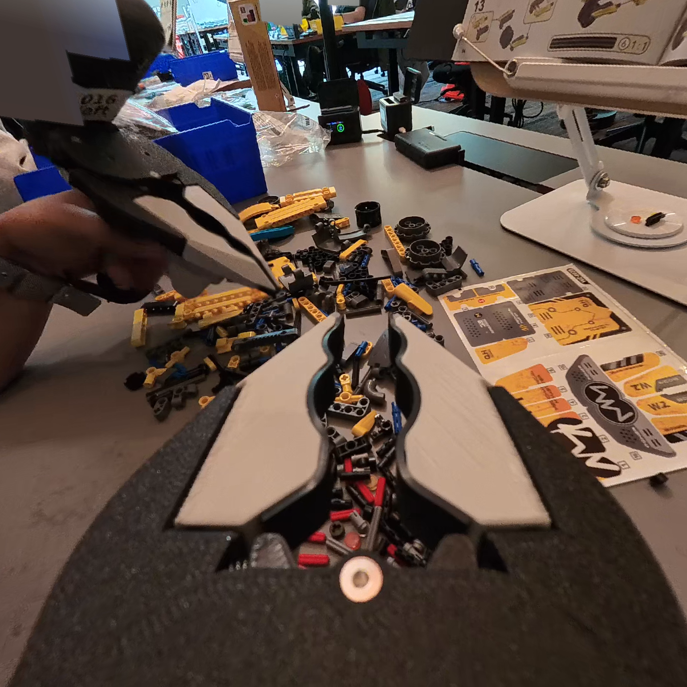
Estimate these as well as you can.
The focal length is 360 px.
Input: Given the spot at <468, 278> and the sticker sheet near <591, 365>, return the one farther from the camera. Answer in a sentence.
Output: For the spot at <468, 278> versus the sticker sheet near <591, 365>, the deeper object is the spot at <468, 278>.
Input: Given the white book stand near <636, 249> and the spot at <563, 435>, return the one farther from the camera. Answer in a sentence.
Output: For the white book stand near <636, 249> versus the spot at <563, 435>, the deeper object is the white book stand near <636, 249>.
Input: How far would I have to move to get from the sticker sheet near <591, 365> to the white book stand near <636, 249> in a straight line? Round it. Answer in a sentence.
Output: The white book stand near <636, 249> lies at a distance from the sticker sheet near <591, 365> of about 16 centimetres.
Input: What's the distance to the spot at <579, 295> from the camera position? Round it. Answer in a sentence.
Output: In camera coordinates, the spot at <579, 295> has a depth of 28 centimetres.
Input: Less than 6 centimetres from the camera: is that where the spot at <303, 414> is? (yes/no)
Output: No
